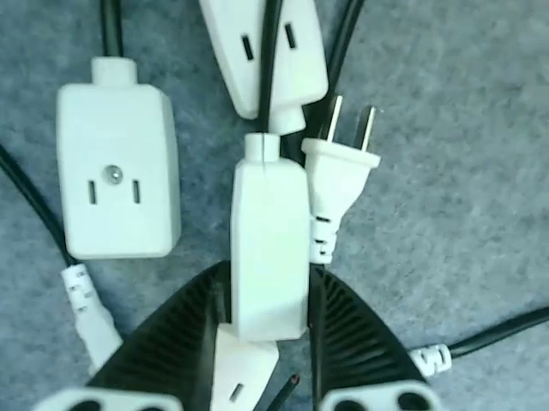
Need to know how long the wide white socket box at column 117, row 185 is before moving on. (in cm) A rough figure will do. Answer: 6 cm.
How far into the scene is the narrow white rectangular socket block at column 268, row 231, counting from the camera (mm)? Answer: 115 mm.
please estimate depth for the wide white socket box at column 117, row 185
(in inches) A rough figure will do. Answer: 5 in.
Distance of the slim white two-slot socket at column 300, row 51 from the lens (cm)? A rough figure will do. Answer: 11 cm.
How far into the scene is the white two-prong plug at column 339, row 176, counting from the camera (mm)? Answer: 123 mm.
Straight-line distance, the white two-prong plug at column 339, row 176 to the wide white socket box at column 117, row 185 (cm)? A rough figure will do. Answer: 7 cm.
